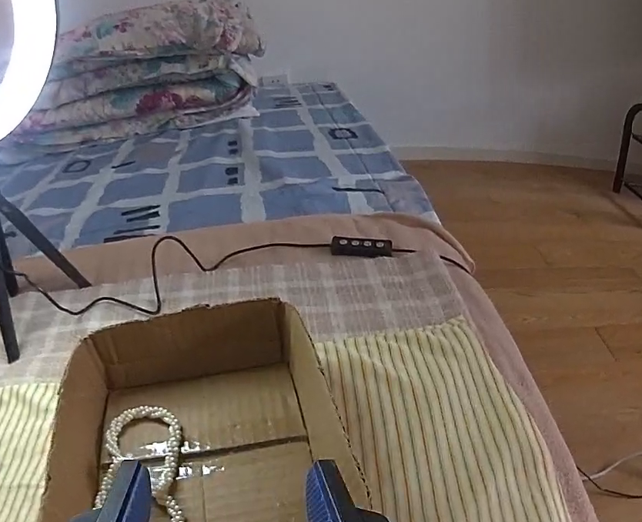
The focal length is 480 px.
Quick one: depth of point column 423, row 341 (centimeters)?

Looks like 39.8 cm.

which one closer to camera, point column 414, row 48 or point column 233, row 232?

Should be point column 233, row 232.

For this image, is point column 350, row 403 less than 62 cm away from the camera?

yes

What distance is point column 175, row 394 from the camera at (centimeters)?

34.8 cm.

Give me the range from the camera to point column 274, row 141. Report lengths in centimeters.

It's roughly 97.3 cm from the lens.

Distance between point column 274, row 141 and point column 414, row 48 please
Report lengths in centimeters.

Best guess: 85.5 cm.

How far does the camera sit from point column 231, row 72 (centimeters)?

Maybe 105.5 cm.

